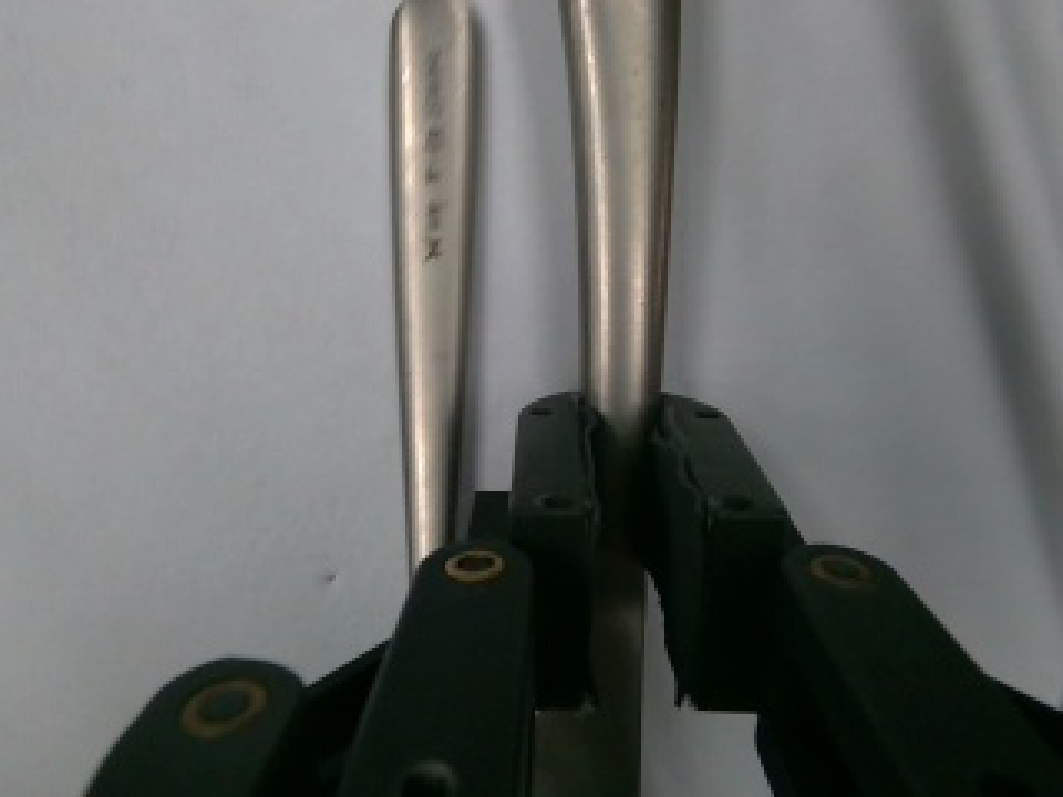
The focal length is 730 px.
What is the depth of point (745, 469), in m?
0.075
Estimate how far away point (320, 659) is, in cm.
11.5
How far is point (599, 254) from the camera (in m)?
0.084
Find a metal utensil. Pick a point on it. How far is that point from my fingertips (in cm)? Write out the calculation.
Where the fingertips would meet: at (601, 441), depth ≈ 11.2 cm
Metal utensil: at (433, 44), depth ≈ 10.0 cm
Ahead = object depth − fingertip depth = 10.0 − 11.2 = -1.2 cm
Right of the fingertips ≈ -2.4 cm
Down from the fingertips ≈ -5.6 cm
Total distance = √(ahead² + right² + down²) = √((-1.2)² + (-2.4)² + (-5.6)²) = 6.2 cm
